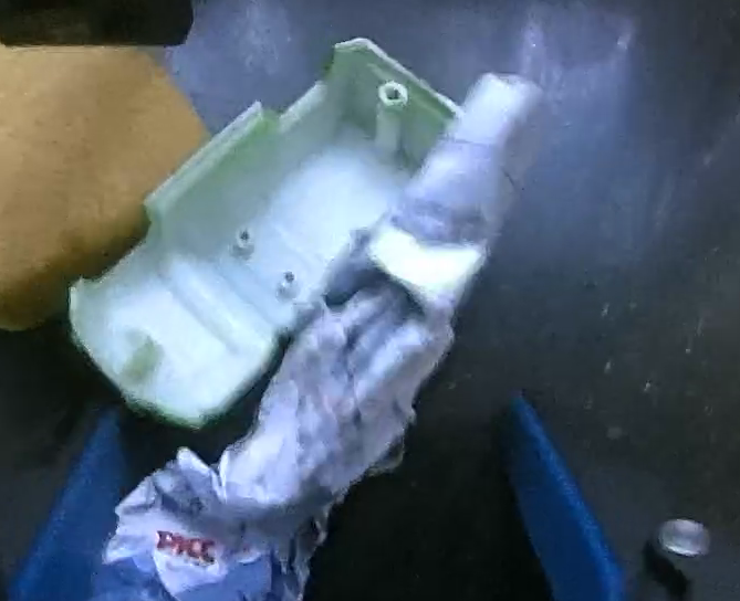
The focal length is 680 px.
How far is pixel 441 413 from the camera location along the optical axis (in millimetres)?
127

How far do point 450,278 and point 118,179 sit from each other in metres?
0.06

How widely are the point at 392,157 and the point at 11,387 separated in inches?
3.83

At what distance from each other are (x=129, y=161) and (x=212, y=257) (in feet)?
0.08

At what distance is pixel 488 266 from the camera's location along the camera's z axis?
134 mm

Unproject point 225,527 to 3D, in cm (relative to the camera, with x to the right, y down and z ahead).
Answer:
(-2.2, 3.5, 9.8)

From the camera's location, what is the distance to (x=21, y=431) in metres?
0.13

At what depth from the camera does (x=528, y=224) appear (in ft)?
0.44

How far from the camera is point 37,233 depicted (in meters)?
0.11

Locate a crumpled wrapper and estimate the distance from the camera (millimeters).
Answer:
[227, 565], 96 millimeters

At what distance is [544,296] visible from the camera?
0.13m

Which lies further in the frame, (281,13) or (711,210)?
(281,13)

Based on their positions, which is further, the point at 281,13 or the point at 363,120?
the point at 281,13

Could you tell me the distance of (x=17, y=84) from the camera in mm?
120

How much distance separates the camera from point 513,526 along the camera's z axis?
0.12 m

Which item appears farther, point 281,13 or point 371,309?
point 281,13

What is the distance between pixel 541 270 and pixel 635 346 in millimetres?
25

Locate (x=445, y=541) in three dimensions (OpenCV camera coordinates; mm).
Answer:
(14, 45, 121)
